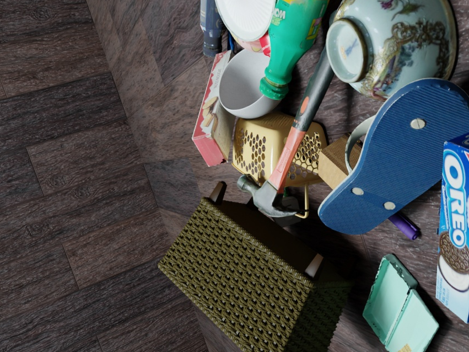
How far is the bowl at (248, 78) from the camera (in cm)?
90.6
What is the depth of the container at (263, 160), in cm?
91.5
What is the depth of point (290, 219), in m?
1.037
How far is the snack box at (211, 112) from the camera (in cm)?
97.1
